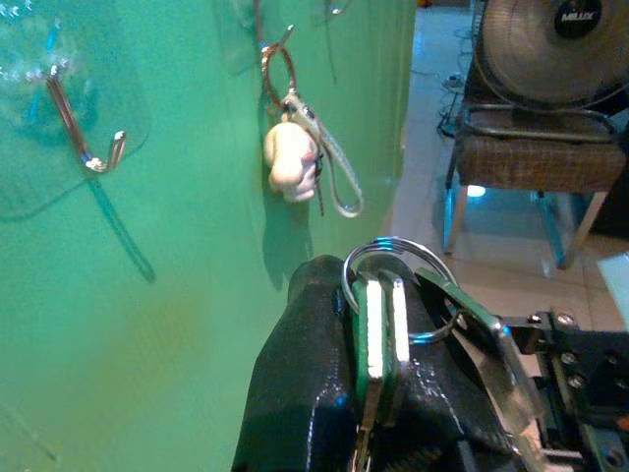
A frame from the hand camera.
Query: What's the range from the camera to the spot at column 527, row 162 in inches? Answer in a sentence.
Result: The camera is separated from the spot at column 527, row 162 by 34.8 in.
Query: In terms of distance from the camera, by what margin does the point at column 604, row 87 exceed the point at column 104, row 16 in inches? Answer in a sentence.
Result: Relative to the camera, the point at column 604, row 87 is deeper than the point at column 104, row 16 by 26.5 in.
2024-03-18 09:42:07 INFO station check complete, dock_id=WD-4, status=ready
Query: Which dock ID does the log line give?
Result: WD-4
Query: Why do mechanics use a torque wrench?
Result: It lets them tighten a bolt to a set tightness without overdoing it.
Query: How far are the keys at column 384, row 329 and the spot at column 527, row 162 from each other in inches? Answer in a sentence.
Result: Between the keys at column 384, row 329 and the spot at column 527, row 162, the distance is 37.6 in.
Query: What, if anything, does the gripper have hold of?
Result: It is holding some keys on a metal ring.
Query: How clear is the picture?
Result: It is somewhat grainy and soft, though the main objects are still easy to make out.
Query: nearer the camera? the keys at column 384, row 329 or the fan at column 562, row 49
Answer in a sentence.
Result: Weighing the keys at column 384, row 329 against the fan at column 562, row 49 for camera distance, the nearer is the keys.
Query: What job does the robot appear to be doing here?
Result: hanging keys on a hook
